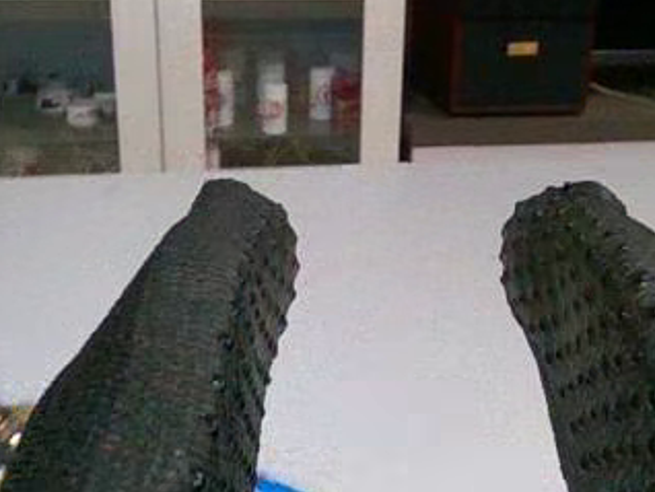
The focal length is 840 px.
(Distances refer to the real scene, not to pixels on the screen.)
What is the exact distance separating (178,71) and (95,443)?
1.10 metres

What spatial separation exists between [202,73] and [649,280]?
3.580ft

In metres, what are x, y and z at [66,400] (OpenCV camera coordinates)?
(-0.020, 0.012, 0.067)

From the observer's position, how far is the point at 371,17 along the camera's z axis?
3.671 feet

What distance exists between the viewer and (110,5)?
3.521 ft

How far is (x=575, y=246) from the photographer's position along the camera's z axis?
0.09 metres

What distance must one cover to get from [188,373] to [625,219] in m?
0.05

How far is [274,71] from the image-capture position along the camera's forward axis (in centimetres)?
116.0

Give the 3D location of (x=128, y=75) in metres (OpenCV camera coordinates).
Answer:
(-0.269, -0.231, 1.109)

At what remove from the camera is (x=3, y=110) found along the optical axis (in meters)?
1.12

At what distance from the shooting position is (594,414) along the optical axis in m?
0.08

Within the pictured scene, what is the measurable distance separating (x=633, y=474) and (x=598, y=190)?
0.115 ft

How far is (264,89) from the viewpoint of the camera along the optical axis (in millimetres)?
1171

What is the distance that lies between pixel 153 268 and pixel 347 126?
1.14m

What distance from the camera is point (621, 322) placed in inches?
2.97

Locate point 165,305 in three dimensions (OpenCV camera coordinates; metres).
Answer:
(-0.014, 0.005, 0.073)

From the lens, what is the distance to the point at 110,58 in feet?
3.63
